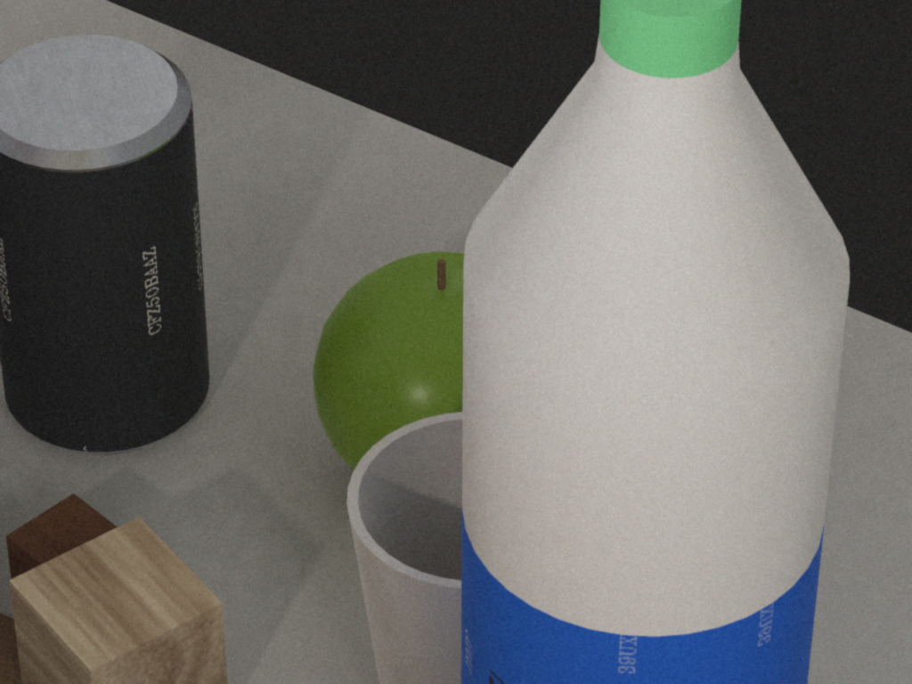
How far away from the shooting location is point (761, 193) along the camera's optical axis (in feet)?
2.35

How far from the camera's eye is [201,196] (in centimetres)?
114.4

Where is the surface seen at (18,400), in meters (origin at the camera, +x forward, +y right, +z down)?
(1.040, -0.138, 0.018)

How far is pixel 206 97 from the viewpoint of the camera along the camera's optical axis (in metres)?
1.19

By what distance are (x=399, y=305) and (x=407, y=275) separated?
0.046ft

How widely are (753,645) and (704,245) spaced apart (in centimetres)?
11.8

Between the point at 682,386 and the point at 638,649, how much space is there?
3.26 inches

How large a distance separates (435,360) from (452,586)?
0.12m

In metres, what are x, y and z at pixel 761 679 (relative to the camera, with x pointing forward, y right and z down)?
(0.792, 0.073, 0.081)

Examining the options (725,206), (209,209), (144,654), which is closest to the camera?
(725,206)

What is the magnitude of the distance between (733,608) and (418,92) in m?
1.64

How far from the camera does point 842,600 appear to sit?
997 millimetres

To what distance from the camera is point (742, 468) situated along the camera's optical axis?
0.74m

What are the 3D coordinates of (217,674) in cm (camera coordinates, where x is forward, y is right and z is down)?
(94.8, -6.9, 9.6)

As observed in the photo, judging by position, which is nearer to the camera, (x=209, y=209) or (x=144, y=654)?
(x=144, y=654)

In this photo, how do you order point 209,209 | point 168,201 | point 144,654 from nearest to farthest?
point 144,654 < point 168,201 < point 209,209

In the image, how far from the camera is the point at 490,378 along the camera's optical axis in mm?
745

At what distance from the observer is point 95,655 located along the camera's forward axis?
91.6 cm

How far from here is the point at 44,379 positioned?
1.02 m

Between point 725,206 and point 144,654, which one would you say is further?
point 144,654

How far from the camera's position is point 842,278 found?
0.74 m

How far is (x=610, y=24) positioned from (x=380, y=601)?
9.64 inches

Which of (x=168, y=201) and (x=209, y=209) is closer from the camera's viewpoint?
(x=168, y=201)
